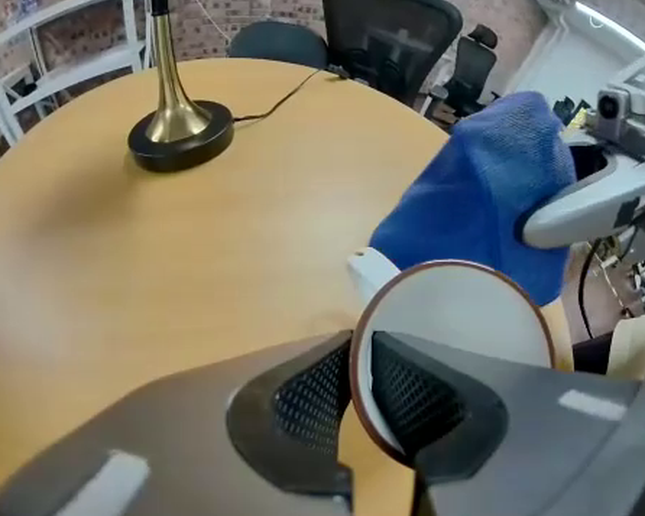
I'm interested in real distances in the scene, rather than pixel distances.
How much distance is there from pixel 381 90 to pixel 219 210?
0.889 metres

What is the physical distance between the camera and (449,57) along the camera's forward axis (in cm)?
152.7

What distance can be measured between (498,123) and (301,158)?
0.685 ft

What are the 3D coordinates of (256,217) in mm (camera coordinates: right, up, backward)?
(-61, 36, -197)

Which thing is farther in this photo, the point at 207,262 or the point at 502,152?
the point at 207,262

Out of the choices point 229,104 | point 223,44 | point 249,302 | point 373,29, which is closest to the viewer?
point 249,302

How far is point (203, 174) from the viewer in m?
0.213

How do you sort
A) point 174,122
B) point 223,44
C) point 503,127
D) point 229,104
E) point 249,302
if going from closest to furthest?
1. point 503,127
2. point 249,302
3. point 174,122
4. point 229,104
5. point 223,44

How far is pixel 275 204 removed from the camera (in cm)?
20.8

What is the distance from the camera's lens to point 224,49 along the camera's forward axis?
129.4 centimetres

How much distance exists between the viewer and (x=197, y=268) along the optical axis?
168 mm

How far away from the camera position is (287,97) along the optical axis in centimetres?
32.1

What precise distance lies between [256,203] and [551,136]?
23.5 cm

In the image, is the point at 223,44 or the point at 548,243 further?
the point at 223,44

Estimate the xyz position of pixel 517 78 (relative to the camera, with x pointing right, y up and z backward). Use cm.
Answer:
(313.1, 292.2, -197.6)

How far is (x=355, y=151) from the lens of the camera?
269 millimetres

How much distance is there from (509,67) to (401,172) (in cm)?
412.7

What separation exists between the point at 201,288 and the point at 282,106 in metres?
0.303

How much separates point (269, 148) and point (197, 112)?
97 mm

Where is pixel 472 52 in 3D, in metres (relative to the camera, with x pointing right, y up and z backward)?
(1.439, 2.052, -1.283)

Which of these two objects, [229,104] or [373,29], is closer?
[229,104]

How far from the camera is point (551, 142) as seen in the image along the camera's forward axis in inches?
2.78

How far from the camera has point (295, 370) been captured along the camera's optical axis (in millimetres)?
78
